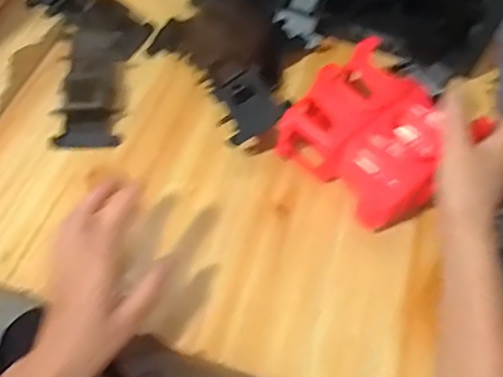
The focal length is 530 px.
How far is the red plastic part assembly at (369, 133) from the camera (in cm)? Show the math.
Edge pixels: (306, 90), (432, 197)
Physical size ≈ 16.2 cm
Size in the image = √((432 - 306)² + (197 - 90)²) = 165 px
Depth = focal length · physical size / size in the image = 530 · 16.2 / 165 = 52.0 cm
